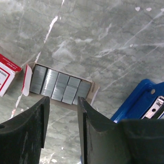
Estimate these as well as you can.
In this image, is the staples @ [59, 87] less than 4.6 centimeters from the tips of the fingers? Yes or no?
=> yes
